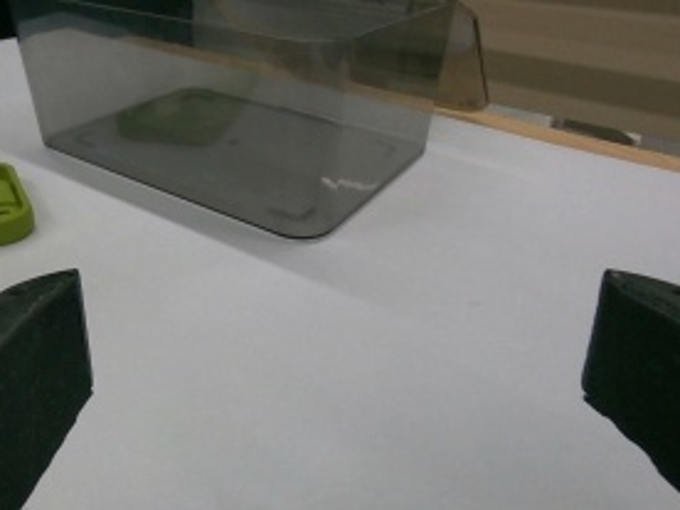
[request] What's the camera's distance to point (282,40) (centimeters)?
[reply] 22
[request] What distance is point (274,70) from the camera at (centimeters)?
[reply] 23
[request] What's the z-distance of point (67,230) from the camera (centimeters)?
[reply] 26
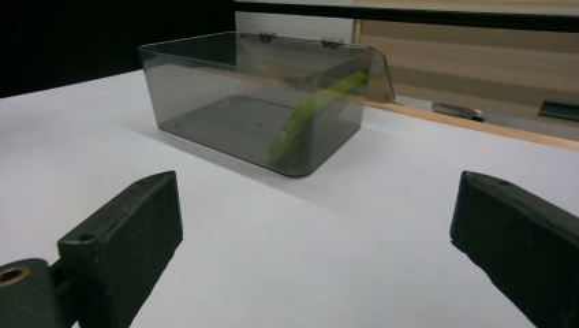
[request] What's the camera's distance to point (23,230) (centimeters)?
[reply] 22
[request] What distance is point (167,157) from the camera at (centimeters)?
[reply] 32
[request] What's the z-distance of point (507,99) from the camera (centimeters)?
[reply] 117
